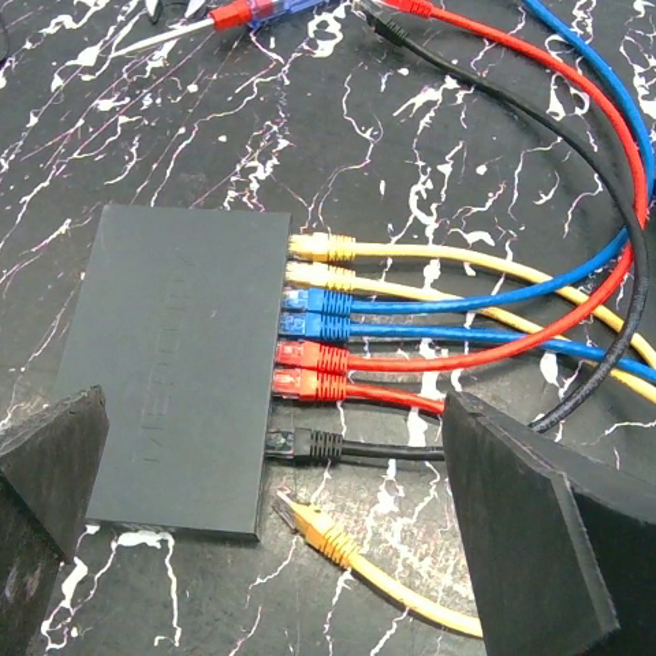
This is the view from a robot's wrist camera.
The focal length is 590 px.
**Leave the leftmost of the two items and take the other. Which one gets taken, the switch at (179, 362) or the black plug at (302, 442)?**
the black plug

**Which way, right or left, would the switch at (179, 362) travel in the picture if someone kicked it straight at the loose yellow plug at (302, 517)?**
right

